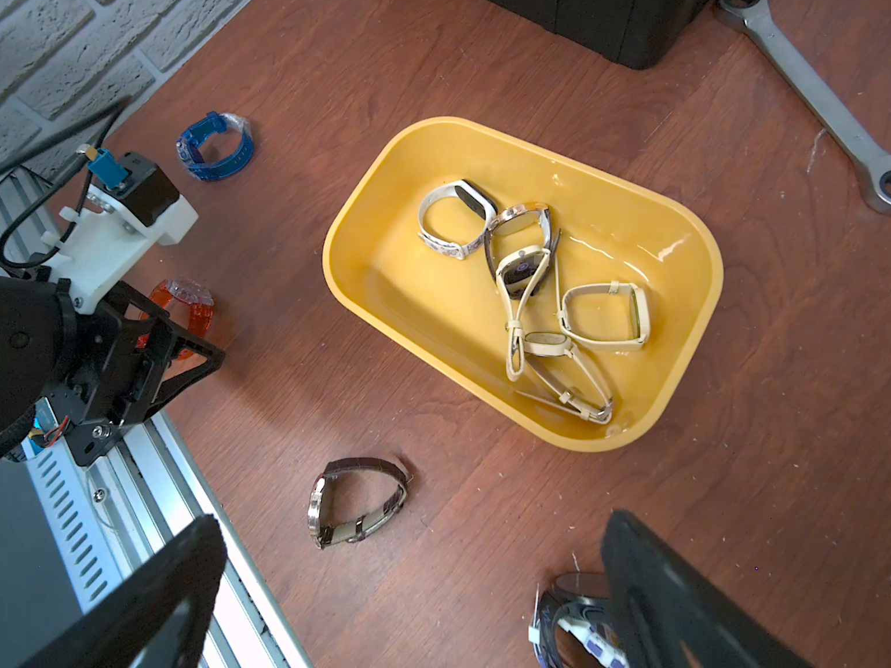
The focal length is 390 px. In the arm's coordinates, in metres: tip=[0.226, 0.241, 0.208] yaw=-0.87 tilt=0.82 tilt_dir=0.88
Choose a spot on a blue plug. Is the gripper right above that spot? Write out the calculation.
Blue plug: pixel (107, 168)
Going straight down, the gripper lands at: (472, 490)
Error right in the picture ≈ -0.192 m
Error up in the picture ≈ 0.163 m
Picture right, in the arm's axes = (cos(yaw), sin(yaw)) = (cos(-0.87), sin(-0.87)) = (0.645, -0.764)
Picture up, in the arm's axes = (-sin(yaw), cos(yaw)) = (0.764, 0.645)
Move = error right × picture right + error up × picture up = -0.192 × (0.645, -0.764) + 0.163 × (0.764, 0.645) = (0.001, 0.252) m
New position = tip + move = (0.226, 0.241) + (0.001, 0.252) = (0.227, 0.493) m
Distance to move = √(0.001² + 0.252²) = 0.252 m
Lined up (within 0.02 m)? 0.252 ≥ 0.02, so no
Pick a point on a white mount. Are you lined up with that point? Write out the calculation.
White mount: pixel (130, 238)
Going straight down, the gripper lands at: (472, 490)
Error right in the picture ≈ -0.192 m
Error up in the picture ≈ 0.135 m
Picture right, in the arm's axes = (cos(yaw), sin(yaw)) = (cos(-0.87), sin(-0.87)) = (0.645, -0.764)
Picture up, in the arm's axes = (-sin(yaw), cos(yaw)) = (0.764, 0.645)
Move = error right × picture right + error up × picture up = -0.192 × (0.645, -0.764) + 0.135 × (0.764, 0.645) = (-0.021, 0.234) m
New position = tip + move = (0.226, 0.241) + (-0.021, 0.234) = (0.205, 0.475) m
Distance to move = √((-0.021)² + 0.234²) = 0.235 m
Lined up (within 0.02 m)? 0.235 ≥ 0.02, so no
